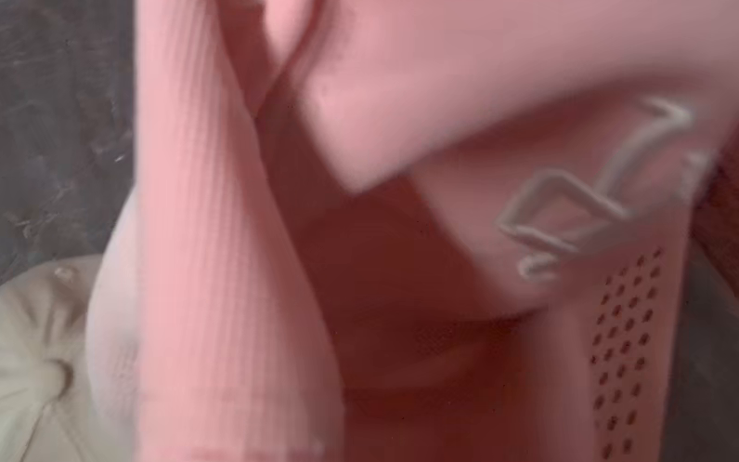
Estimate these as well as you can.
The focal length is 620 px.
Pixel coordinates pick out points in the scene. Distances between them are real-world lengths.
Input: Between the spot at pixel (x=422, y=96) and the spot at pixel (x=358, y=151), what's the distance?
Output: Measured point to point, the spot at pixel (x=422, y=96) and the spot at pixel (x=358, y=151) are 1.3 centimeters apart.
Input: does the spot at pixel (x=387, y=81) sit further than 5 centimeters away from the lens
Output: Yes
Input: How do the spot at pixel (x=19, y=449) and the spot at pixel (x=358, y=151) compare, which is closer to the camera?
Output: Comparing the spot at pixel (x=19, y=449) and the spot at pixel (x=358, y=151), the smaller distance from the camera belongs to the spot at pixel (x=358, y=151).
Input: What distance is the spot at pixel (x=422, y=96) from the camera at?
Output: The camera sees the spot at pixel (x=422, y=96) at a depth of 9.5 centimeters.
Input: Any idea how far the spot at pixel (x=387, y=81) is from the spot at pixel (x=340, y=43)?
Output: Going straight from the spot at pixel (x=387, y=81) to the spot at pixel (x=340, y=43) covers 0.9 centimeters.
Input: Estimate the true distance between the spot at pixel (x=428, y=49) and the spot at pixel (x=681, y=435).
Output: The estimated distance from the spot at pixel (x=681, y=435) to the spot at pixel (x=428, y=49) is 43.2 centimeters.
